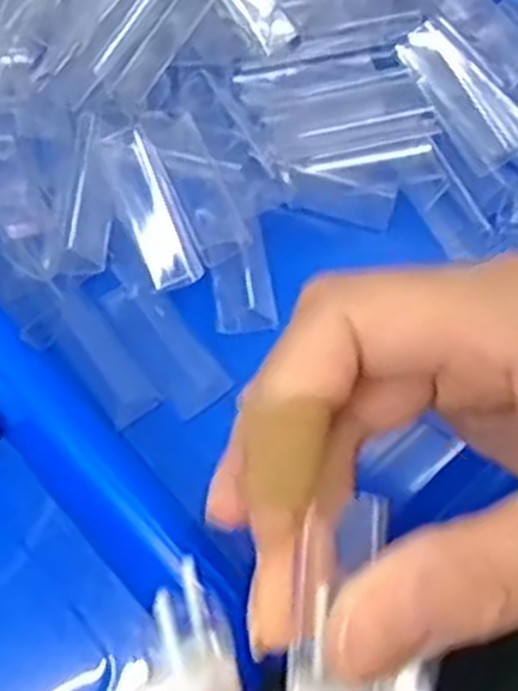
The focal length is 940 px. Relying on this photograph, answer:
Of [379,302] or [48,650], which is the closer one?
[379,302]

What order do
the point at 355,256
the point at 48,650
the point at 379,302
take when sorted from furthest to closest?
the point at 355,256 → the point at 48,650 → the point at 379,302

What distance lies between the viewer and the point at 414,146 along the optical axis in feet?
1.06

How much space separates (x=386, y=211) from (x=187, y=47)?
91 millimetres

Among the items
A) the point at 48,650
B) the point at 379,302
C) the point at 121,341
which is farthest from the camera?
the point at 121,341

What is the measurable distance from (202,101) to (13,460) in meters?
0.14

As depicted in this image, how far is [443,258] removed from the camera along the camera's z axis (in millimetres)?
332

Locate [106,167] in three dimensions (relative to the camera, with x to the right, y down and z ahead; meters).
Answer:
(-0.052, -0.061, 0.313)

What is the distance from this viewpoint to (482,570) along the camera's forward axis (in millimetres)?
181

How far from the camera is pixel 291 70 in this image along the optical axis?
32.8cm

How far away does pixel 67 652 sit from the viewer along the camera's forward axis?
0.27 meters

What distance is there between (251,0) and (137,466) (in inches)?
6.51

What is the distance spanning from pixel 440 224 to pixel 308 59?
75 mm

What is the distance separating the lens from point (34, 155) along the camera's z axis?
1.043 ft

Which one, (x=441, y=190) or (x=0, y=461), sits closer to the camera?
(x=0, y=461)

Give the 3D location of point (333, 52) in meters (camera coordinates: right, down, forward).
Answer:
(0.026, -0.104, 0.326)

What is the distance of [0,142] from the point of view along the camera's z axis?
31.9 cm

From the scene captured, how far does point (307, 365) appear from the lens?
7.28 inches

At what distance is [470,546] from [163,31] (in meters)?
0.22

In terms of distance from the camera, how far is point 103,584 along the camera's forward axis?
0.28 meters

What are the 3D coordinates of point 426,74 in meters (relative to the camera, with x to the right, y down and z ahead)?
(0.059, -0.096, 0.327)

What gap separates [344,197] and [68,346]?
0.11 metres
